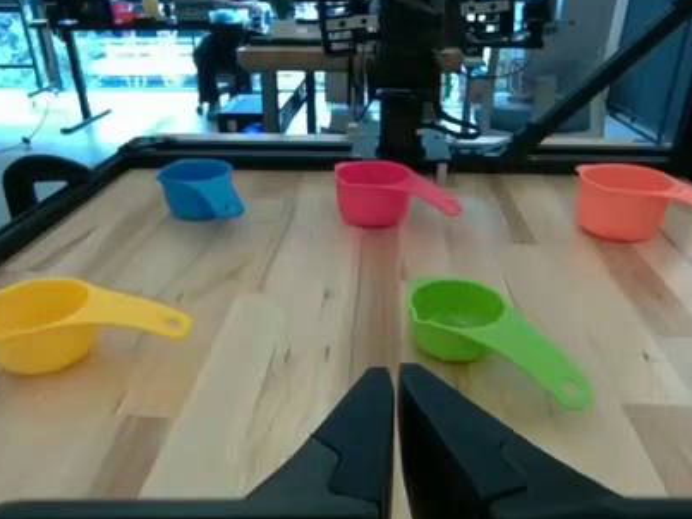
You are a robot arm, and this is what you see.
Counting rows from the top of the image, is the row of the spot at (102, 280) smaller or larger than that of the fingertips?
The row number is smaller for the spot at (102, 280).

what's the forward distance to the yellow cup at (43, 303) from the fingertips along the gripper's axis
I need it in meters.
About 0.278 m.

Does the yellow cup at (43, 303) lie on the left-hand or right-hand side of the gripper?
Easy: left.

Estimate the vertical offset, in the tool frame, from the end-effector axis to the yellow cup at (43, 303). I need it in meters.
Shift 0.089 m down.

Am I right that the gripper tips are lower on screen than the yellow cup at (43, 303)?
Yes.

